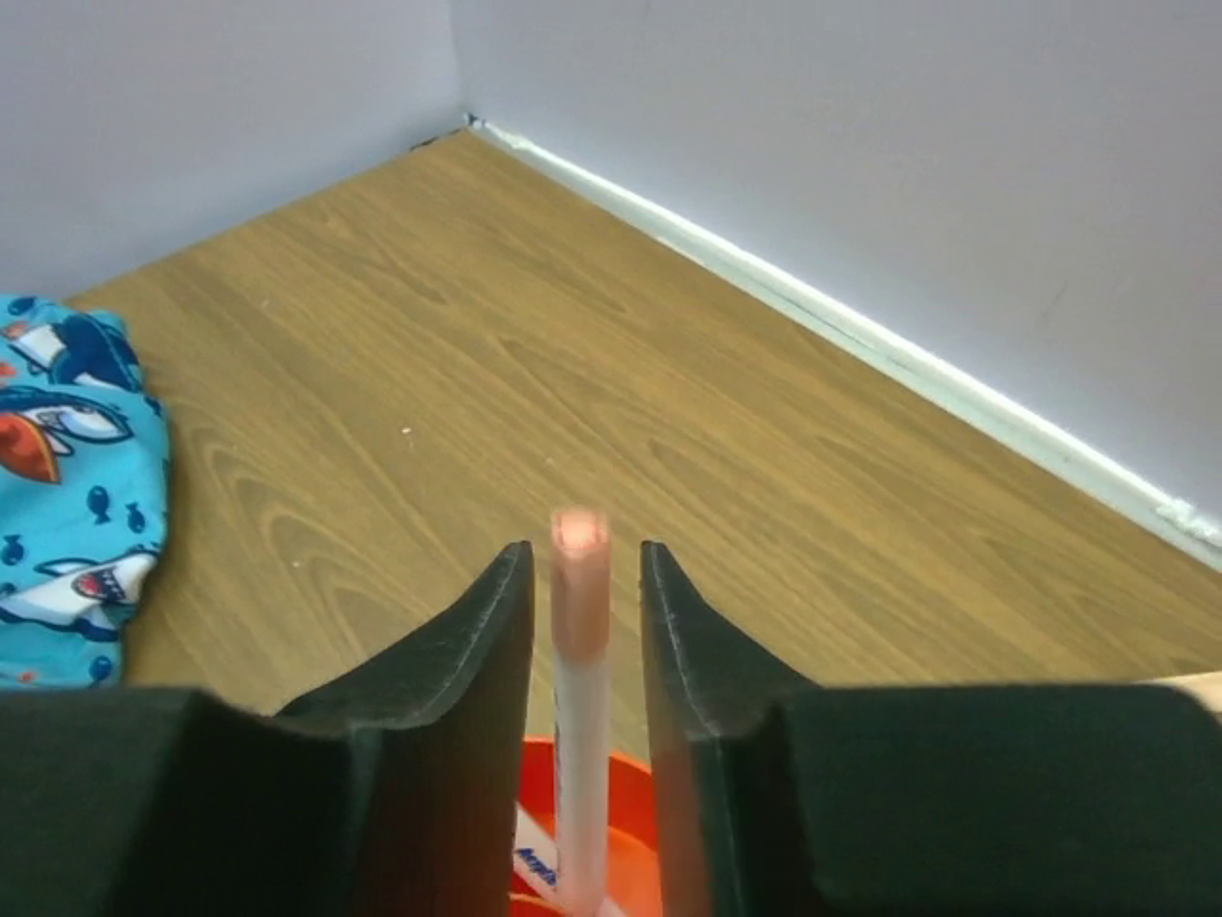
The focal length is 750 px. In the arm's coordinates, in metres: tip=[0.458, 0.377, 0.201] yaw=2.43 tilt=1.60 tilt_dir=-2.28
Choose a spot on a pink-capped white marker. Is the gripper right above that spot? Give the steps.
Pink-capped white marker: at (577, 660)
Spot straight below the gripper: (585, 561)
Gap right in the picture ≈ -0.001 m
Gap up in the picture ≈ -0.013 m
Picture right, in the arm's axes = (cos(yaw), sin(yaw)) = (cos(2.43), sin(2.43)) = (-0.757, 0.653)
Picture up, in the arm's axes = (-sin(yaw), cos(yaw)) = (-0.653, -0.757)
Move = gap right * picture right + gap up * picture up = -0.001 * (-0.757, 0.653) + (-0.013) * (-0.653, -0.757) = (0.009, 0.009) m
Target = tip + move = (0.458, 0.377) + (0.009, 0.009) = (0.467, 0.386) m
Length of the move = sqrt(0.009^2 + 0.009^2) = 0.013 m
Lined up (within 0.02 m)? 0.013 < 0.02, so yes
